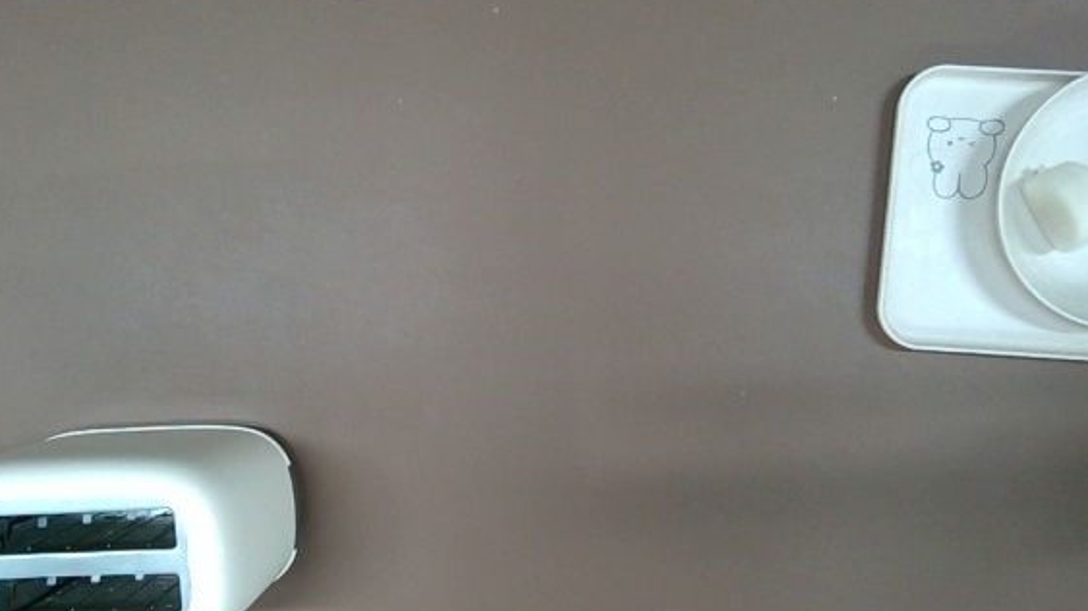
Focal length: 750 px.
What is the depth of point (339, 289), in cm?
61.4
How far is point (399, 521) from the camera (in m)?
0.629
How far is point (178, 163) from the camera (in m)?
0.609
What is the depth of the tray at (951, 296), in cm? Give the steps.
Physical size ≈ 22.3 cm
Opposite edges: (987, 353), (1003, 69)
Apparent size = √((1003 − 987)² + (353 − 69)²) = 284 px
Depth = focal length × physical size / apparent size = 750 × 22.3 / 284 = 58.9 cm
